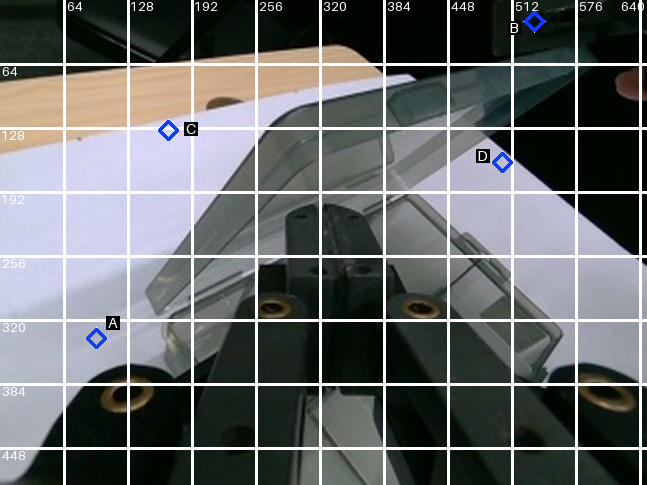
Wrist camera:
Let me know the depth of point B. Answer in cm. The camera sees point B at a depth of 19.8 centimeters.
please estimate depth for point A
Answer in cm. The camera's distance to point A comes out to 20.9 centimeters.
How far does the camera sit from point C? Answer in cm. In this image, the depth of point C is roughly 32.0 centimeters.
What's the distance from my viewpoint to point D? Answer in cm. The camera's distance to point D comes out to 48.1 centimeters.
